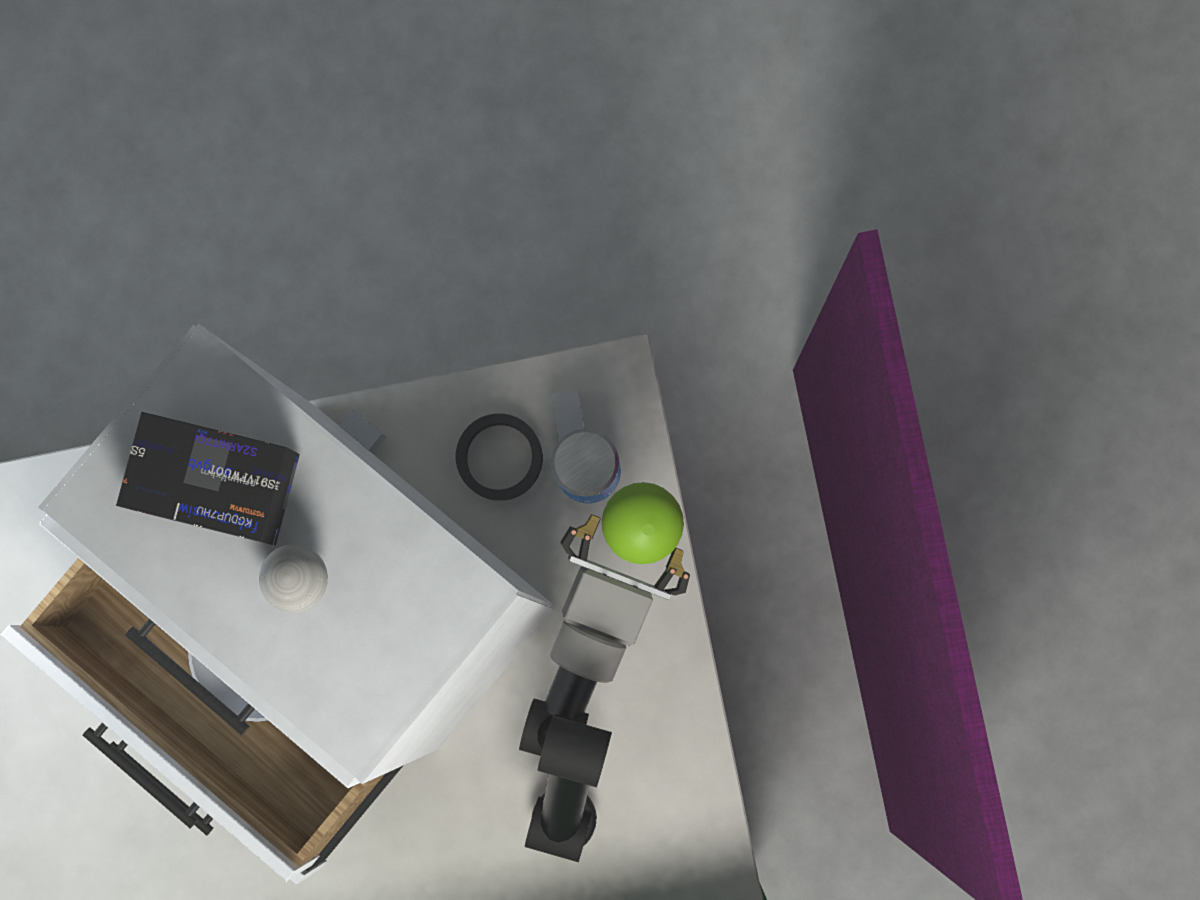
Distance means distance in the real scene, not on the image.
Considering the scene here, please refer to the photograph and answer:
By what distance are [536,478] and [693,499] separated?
69.6 centimetres

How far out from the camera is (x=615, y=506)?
1.92 metres

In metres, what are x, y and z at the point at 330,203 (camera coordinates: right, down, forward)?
(-0.409, -0.374, 2.910)

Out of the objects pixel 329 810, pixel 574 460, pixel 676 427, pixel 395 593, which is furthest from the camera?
pixel 676 427

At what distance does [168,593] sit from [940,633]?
29.81 inches

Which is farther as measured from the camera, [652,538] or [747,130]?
[747,130]

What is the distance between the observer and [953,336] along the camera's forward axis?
2.86m

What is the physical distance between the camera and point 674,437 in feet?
9.38

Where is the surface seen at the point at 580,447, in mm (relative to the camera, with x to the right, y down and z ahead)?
(-21, -3, 2087)

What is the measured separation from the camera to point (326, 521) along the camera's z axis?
1631mm

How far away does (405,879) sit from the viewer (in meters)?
2.15

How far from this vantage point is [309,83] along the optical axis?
115.39 inches

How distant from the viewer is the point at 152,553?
1633mm

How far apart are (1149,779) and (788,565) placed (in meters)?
0.61

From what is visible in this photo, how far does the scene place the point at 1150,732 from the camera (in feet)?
9.16

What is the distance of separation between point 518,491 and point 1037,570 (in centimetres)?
99.1

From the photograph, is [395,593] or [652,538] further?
[652,538]

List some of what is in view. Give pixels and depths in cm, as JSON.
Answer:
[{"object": "box", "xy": [208, 478], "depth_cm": 157.9}]
